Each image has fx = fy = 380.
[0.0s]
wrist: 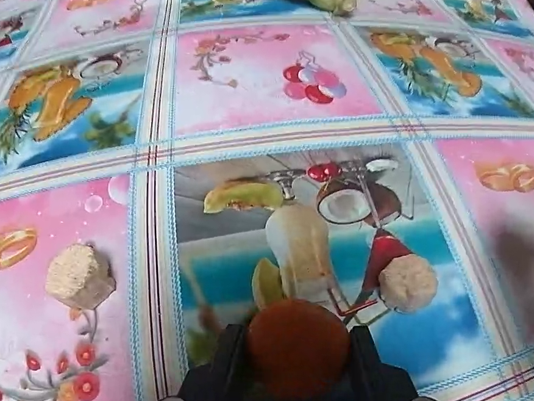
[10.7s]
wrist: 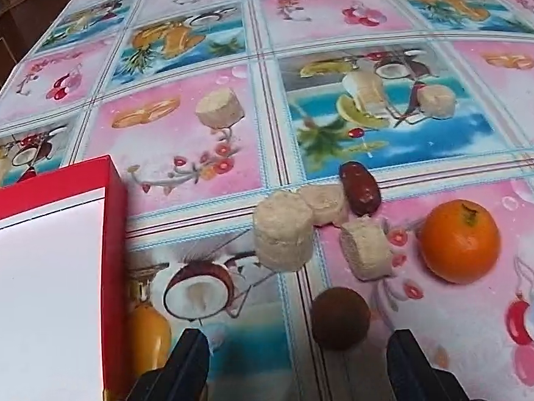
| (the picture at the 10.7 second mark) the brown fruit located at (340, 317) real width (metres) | 0.022 |
